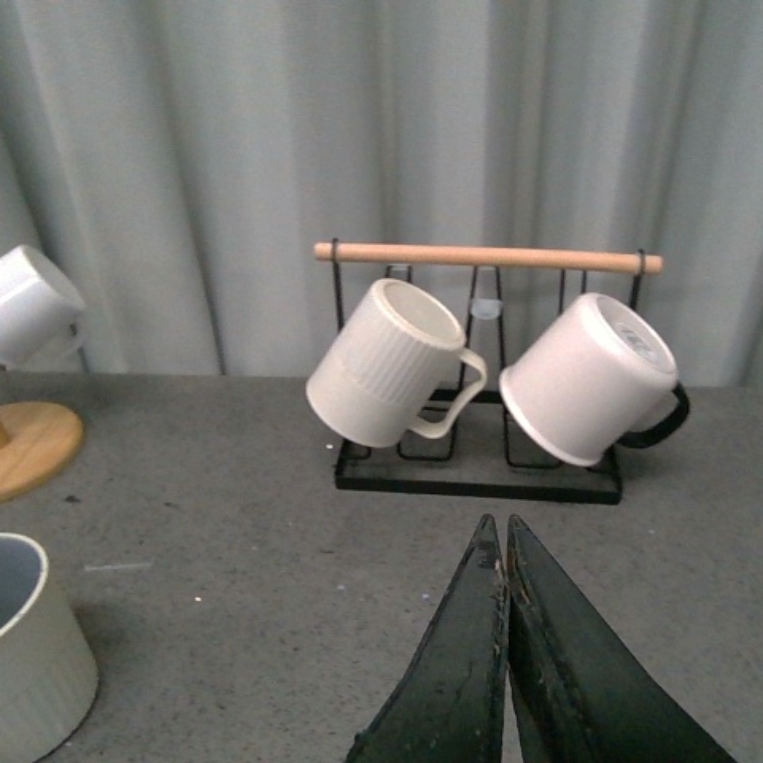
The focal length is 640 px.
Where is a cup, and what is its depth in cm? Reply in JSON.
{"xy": [398, 345], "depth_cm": 40.9}
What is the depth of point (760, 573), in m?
0.430
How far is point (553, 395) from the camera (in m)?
0.416
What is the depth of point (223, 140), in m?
0.522
